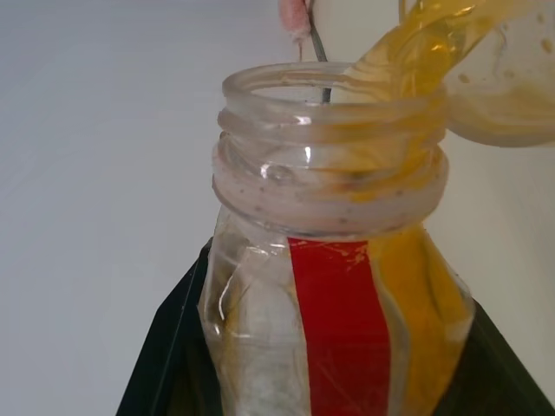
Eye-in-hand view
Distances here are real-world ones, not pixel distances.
the spot at pixel (514,377)–the spot at pixel (212,369) distance	5.7 cm
nearest to cam (the spot at pixel (292,28)|the spot at pixel (208,350))	The spot at pixel (208,350)
the spot at pixel (212,369) observed depth	6.5 cm
the spot at pixel (514,377) vs the spot at pixel (305,52) nearer camera	The spot at pixel (514,377)
farther of the spot at pixel (485,348) and the spot at pixel (296,46)	The spot at pixel (296,46)
